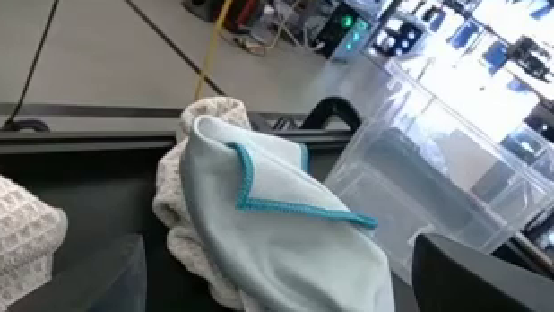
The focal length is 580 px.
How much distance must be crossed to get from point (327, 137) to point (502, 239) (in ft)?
0.872

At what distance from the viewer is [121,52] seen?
3008mm

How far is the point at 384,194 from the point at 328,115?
0.924ft

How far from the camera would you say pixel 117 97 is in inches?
101.36

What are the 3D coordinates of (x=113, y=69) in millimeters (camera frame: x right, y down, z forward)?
(-799, -423, 2791)

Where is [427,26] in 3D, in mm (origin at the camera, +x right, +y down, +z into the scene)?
(1192, -1039, 4810)

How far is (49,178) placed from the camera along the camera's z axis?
1.203 ft

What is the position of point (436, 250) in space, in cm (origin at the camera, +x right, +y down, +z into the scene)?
(2.7, 1.6, 10.0)

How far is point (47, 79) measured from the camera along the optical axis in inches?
92.08

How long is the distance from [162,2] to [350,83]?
1.776 metres

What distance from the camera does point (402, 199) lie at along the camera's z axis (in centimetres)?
50.9

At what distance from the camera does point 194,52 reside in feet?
12.026

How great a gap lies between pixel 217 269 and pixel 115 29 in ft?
10.114

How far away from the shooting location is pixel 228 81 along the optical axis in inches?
138.46

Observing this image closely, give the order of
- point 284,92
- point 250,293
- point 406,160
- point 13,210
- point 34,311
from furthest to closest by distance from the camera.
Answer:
point 284,92, point 406,160, point 250,293, point 13,210, point 34,311

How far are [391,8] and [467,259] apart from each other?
16.446ft

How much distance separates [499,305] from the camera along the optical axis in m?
0.082

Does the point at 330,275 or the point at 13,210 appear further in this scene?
the point at 330,275

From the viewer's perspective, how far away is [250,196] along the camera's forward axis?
332mm

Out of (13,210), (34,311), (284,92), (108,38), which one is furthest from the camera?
(284,92)

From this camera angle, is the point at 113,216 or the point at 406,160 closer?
the point at 113,216

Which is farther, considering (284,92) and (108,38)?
(284,92)

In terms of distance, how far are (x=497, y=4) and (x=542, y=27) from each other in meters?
0.365
